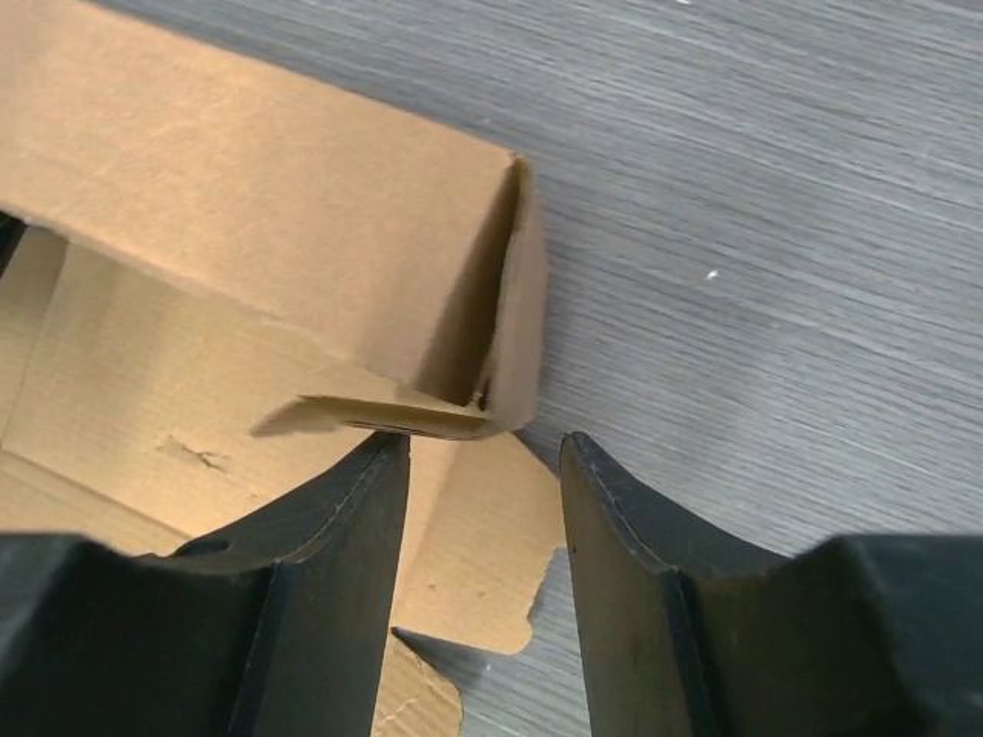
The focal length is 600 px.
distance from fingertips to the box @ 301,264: 61 mm
